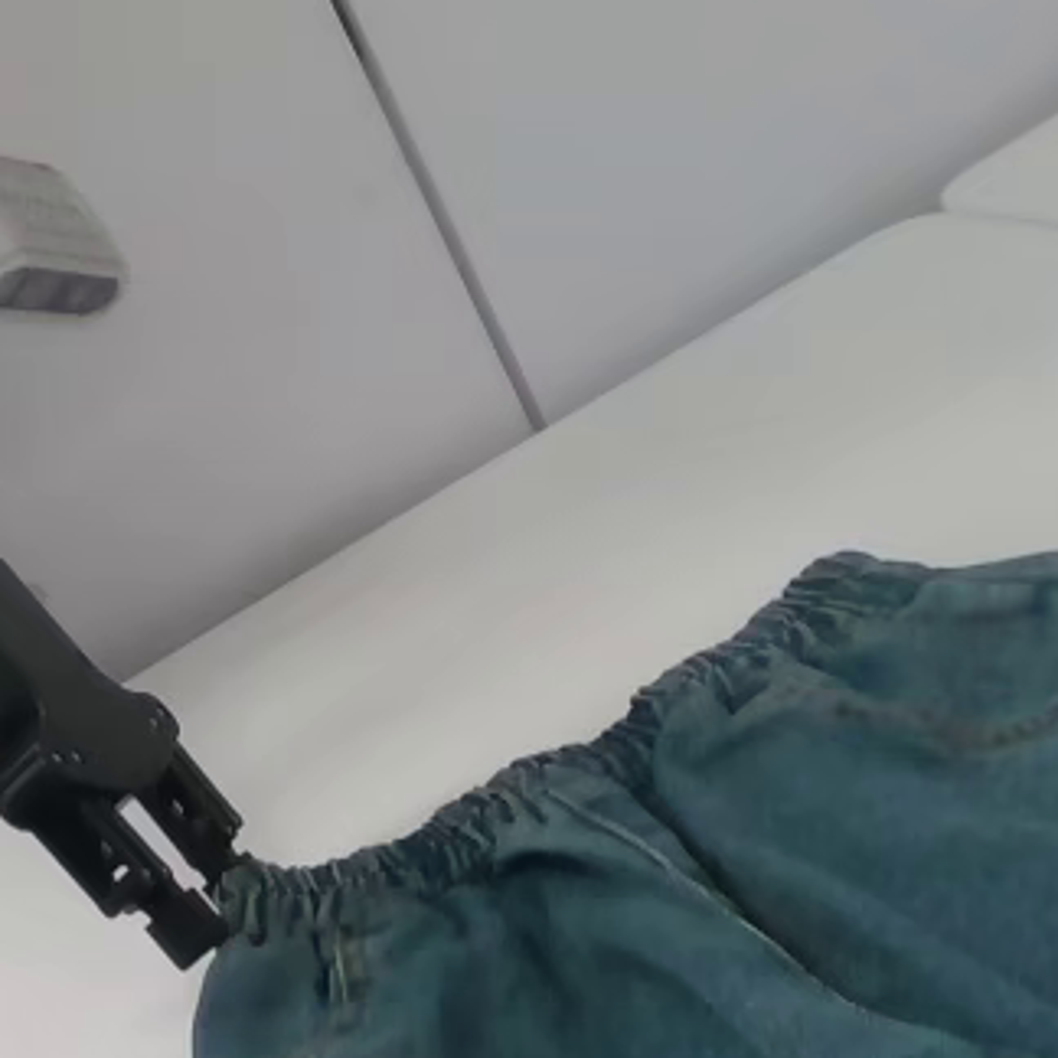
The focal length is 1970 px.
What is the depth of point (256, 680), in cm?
82.2
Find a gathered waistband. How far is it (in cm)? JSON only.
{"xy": [844, 592], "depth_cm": 61.0}
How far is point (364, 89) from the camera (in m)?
0.820
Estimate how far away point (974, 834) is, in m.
0.494
